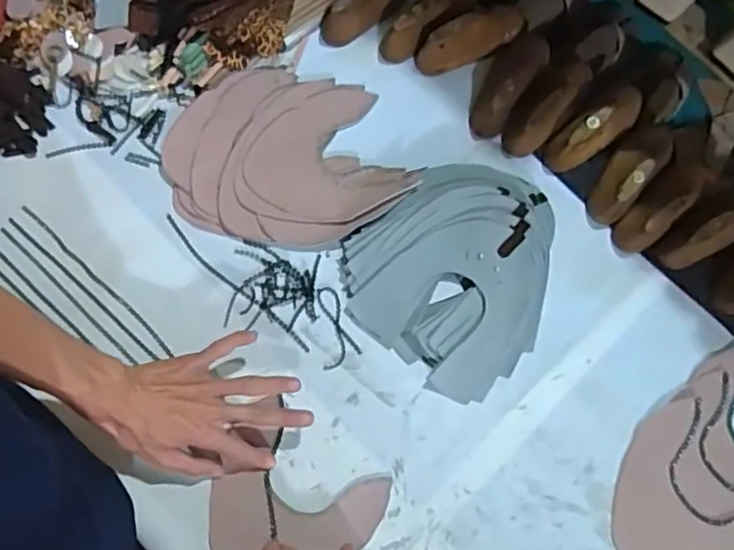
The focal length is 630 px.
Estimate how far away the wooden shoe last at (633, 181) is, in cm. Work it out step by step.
Opposite edges: (666, 125), (589, 219)
Real span ≈ 13.2 cm
Apparent span = √((666 - 589)² + (219 - 125)²) = 122 px
Depth = focal length · real span / apparent span = 630 · 13.2 / 122 = 68.2 cm
